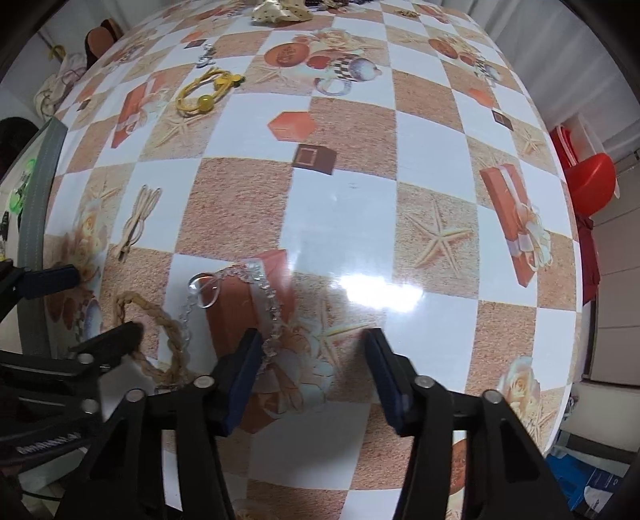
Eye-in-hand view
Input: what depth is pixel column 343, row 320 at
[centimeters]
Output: 12.8
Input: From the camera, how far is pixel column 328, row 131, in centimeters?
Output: 14.6
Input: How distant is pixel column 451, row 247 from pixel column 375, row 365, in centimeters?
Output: 8.9
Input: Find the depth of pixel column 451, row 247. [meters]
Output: 0.136
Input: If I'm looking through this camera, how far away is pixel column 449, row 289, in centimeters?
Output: 13.2
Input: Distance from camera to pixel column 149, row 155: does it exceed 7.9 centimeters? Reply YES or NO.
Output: YES.
